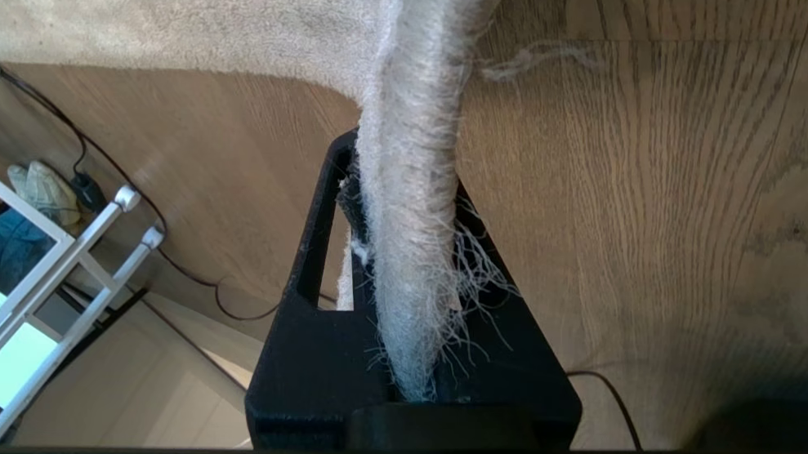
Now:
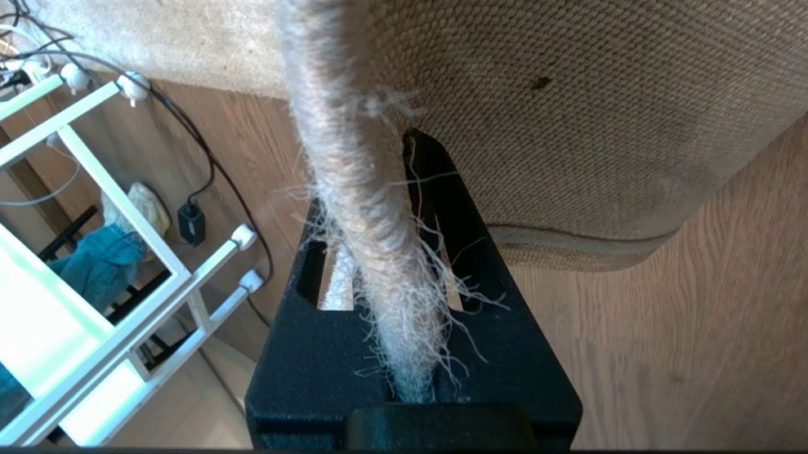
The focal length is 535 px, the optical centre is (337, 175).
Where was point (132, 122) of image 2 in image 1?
[6, 107]
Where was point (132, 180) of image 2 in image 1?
[30, 160]
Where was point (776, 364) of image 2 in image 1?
[500, 233]
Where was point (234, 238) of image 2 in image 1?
[117, 199]
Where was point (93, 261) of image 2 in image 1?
[5, 241]
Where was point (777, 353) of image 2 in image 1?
[496, 223]
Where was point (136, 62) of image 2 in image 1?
out of view
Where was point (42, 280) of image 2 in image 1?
out of view
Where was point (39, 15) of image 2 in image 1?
out of view
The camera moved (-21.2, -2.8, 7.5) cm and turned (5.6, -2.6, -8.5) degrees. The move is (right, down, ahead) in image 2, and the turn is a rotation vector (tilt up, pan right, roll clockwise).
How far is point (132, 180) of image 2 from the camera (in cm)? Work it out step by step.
Match in image 1: (30, 160)
Lens distortion: small
Corrected for the turn = (30, 160) rotated by (-5.6, 2.6, 8.5) degrees = (64, 170)
Parallax in x = 64 − 132 = -68 px
Pixels from centre = 64 − 337 = -273 px
Depth = (focal length × move right − pixels from centre × move ahead) / parallax = (535 × (-21.2) − (-273) × 7.5) / (-68) = (-11342 − (-2047.5)) / (-68) = -9294.5 / (-68) = 136.7 cm
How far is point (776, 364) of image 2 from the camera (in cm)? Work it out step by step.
Match in image 1: (500, 233)
Lens distortion: small
Corrected for the turn = (500, 233) rotated by (-5.6, 2.6, 8.5) degrees = (515, 314)
Parallax in x = 515 − 776 = -261 px
Pixels from centre = 515 − 337 = 178 px
Depth = (focal length × move right − pixels from centre × move ahead) / parallax = (535 × (-21.2) − 178 × 7.5) / (-261) = (-11342 − 1335) / (-261) = -12677 / (-261) = 48.6 cm
